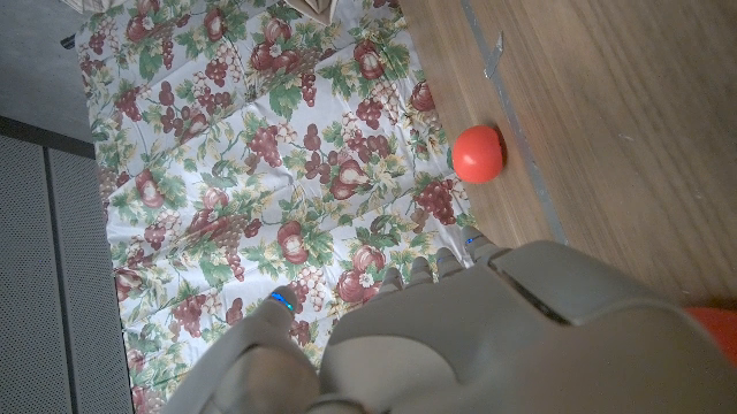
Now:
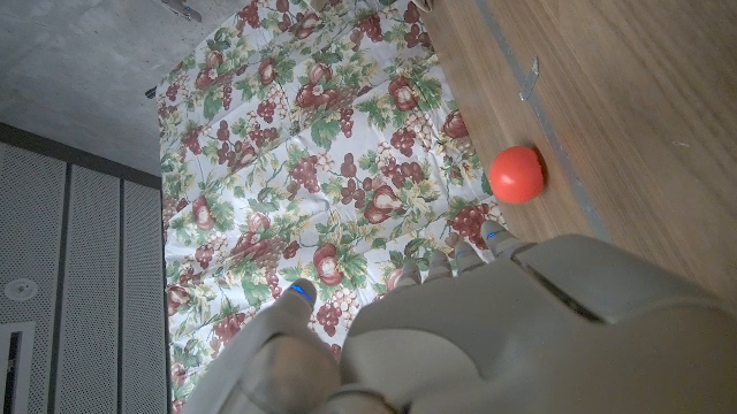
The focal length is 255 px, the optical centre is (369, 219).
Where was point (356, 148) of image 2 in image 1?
[320, 119]
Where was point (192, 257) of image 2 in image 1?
[141, 237]
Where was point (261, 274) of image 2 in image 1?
[221, 254]
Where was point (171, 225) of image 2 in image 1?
[111, 203]
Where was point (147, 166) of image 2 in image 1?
[76, 131]
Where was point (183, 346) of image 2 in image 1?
[139, 332]
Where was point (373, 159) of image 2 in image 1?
[338, 131]
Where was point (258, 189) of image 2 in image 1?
[212, 162]
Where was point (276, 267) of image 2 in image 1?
[237, 246]
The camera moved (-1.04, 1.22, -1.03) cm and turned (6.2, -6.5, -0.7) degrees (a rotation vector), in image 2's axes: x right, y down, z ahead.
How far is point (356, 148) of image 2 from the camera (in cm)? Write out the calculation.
Same point in image 1: (320, 119)
Lens distortion: small, but non-square pixels can throw off triangulation
Depth by eye ≈ 62.9 cm
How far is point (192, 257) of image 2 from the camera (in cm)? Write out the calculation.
Same point in image 1: (141, 237)
Lens distortion: small
With the camera's turn undone = (141, 237) rotated by (-6.2, 6.5, 0.7) degrees = (186, 260)
Disparity in x = 186 - 192 = -6 px, too small to triangulate
Depth by eye ≈ 71.0 cm
